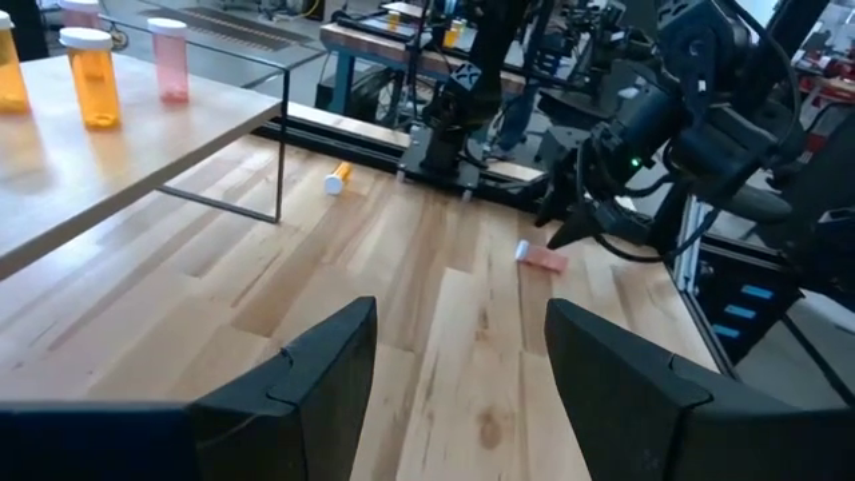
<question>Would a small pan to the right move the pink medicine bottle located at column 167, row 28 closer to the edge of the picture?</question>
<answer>yes</answer>
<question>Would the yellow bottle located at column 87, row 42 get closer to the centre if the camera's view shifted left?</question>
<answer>yes</answer>
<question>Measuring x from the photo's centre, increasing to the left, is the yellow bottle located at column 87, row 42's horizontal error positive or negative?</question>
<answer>positive</answer>
